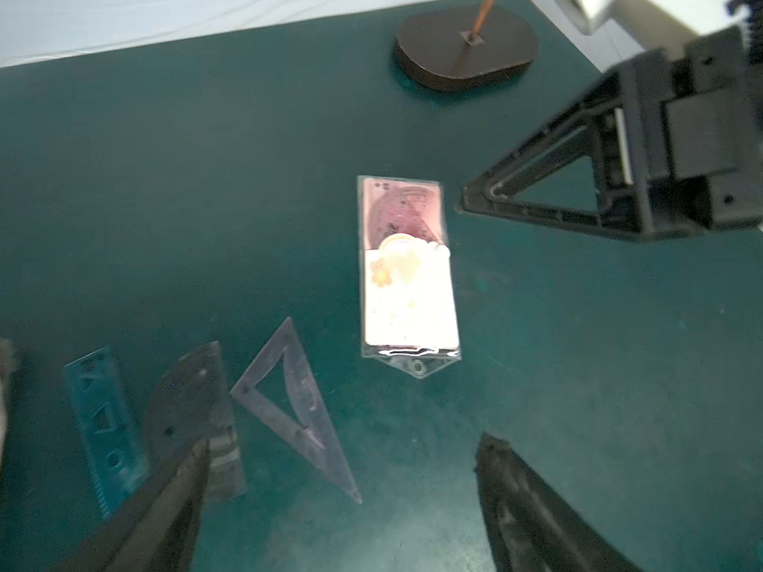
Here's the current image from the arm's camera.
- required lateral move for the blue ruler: Left
